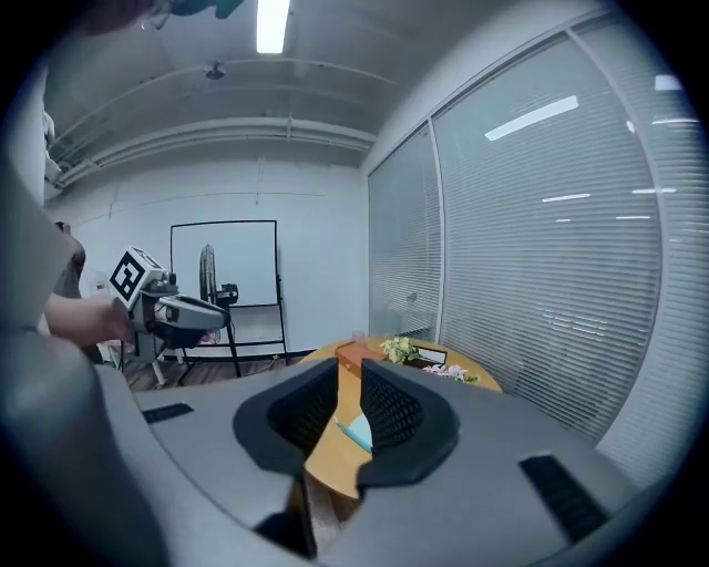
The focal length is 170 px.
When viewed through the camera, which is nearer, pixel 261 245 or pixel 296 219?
pixel 261 245

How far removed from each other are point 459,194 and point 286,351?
231.2 centimetres

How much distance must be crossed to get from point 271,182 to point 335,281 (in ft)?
5.118

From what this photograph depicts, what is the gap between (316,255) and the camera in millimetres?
2115

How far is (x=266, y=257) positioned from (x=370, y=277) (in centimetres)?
126.1

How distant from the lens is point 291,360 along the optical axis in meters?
2.091

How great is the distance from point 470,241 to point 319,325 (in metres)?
1.947

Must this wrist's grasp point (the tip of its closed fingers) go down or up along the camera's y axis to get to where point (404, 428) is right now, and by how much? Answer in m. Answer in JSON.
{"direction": "down", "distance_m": 0.018}

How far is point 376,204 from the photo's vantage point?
188.7 cm

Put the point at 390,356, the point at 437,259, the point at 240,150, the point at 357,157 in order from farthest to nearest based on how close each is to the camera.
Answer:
1. the point at 357,157
2. the point at 240,150
3. the point at 437,259
4. the point at 390,356

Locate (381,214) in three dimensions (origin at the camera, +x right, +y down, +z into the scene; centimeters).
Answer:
(32.3, -73.6, 178.7)

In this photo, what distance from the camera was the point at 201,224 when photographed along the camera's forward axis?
139.4 cm

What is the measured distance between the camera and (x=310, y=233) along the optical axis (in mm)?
2074

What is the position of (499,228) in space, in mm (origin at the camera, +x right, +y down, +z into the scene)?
(752, -264, 680)

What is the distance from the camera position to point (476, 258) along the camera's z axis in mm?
825

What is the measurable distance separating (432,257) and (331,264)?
1.346 metres

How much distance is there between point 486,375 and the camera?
2.151 feet

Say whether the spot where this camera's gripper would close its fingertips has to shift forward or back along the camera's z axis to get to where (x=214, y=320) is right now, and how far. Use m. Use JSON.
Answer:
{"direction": "forward", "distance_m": 0.092}

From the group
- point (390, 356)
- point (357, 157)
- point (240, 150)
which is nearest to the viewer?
point (390, 356)

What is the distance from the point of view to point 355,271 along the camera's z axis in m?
2.290

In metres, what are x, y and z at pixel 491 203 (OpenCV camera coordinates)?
(0.740, -0.410, 0.697)

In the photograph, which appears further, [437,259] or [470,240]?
[437,259]

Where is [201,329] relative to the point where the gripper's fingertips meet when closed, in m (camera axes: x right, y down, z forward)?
(-0.210, 0.018, 0.079)

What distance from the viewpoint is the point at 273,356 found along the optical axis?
207.7 centimetres

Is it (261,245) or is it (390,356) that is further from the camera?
(261,245)

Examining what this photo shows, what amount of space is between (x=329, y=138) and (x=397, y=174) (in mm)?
1022

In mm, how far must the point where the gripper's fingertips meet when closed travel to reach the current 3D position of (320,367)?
16
